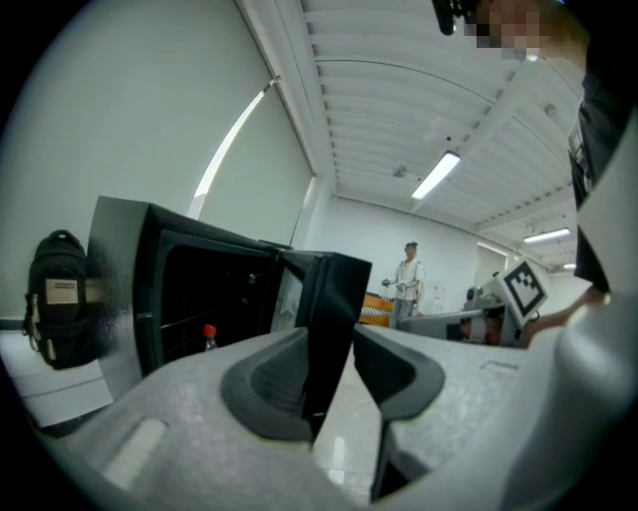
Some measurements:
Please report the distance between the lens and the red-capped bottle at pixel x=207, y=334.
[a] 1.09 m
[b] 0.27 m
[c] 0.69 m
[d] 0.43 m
[b] 0.27 m

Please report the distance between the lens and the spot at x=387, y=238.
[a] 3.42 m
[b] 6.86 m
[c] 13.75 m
[a] 3.42 m

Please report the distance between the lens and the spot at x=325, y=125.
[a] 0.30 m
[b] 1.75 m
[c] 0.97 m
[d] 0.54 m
[b] 1.75 m

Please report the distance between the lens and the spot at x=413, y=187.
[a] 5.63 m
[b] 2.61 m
[b] 2.61 m

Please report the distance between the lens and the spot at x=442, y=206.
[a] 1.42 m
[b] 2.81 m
[b] 2.81 m

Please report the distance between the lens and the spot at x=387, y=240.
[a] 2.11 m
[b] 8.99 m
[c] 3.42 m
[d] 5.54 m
[c] 3.42 m

